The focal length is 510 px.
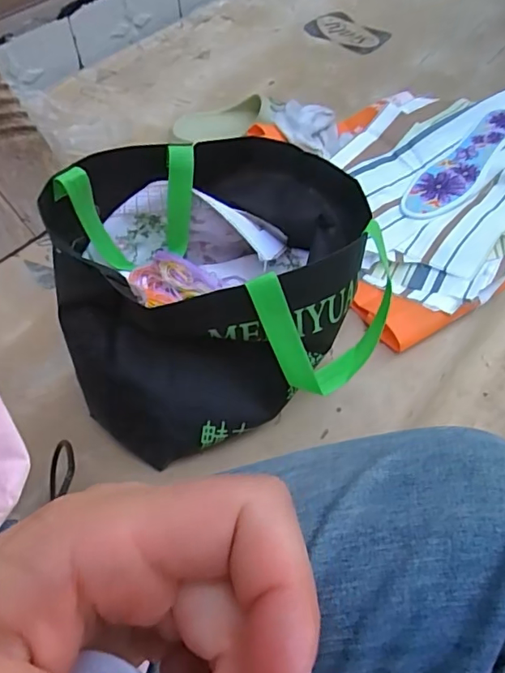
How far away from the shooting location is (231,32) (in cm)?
102.7

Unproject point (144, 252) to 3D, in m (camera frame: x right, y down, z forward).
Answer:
(-0.115, -0.089, 0.554)

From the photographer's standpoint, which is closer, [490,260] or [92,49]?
[490,260]

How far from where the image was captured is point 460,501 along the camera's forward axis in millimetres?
261

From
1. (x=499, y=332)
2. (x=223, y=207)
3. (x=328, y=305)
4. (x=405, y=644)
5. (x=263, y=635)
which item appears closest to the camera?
(x=263, y=635)

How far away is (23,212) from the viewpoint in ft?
2.225

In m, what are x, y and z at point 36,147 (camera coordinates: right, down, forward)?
(-0.279, -0.244, 0.681)

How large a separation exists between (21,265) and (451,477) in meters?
0.593

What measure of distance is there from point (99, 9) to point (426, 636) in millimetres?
1043

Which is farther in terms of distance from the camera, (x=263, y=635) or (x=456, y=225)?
(x=456, y=225)

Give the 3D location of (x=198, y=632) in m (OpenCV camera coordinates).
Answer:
(-0.012, 0.066, 0.113)

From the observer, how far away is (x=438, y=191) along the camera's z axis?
2.232 feet

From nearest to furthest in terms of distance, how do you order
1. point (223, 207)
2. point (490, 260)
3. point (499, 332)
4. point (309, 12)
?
1. point (223, 207)
2. point (490, 260)
3. point (499, 332)
4. point (309, 12)

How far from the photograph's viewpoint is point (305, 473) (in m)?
0.300

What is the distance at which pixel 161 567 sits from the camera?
110 mm

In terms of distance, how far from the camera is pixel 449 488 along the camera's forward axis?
266mm

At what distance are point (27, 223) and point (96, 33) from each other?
0.464 metres

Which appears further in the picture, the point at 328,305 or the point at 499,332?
the point at 499,332

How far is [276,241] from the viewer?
0.549 meters

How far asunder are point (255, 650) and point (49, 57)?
101.1 centimetres

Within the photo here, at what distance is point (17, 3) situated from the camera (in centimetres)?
86.4

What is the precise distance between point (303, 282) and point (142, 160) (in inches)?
8.08

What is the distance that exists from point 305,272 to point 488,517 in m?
0.221
